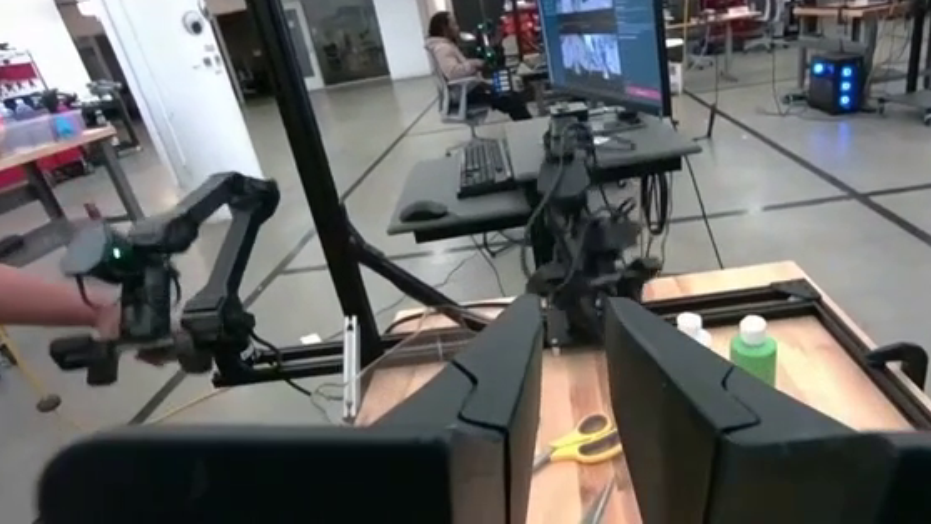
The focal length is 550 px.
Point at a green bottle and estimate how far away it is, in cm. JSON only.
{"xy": [751, 342], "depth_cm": 61.5}
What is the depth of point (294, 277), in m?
3.36
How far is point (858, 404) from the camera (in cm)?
70.0
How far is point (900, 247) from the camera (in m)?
2.82
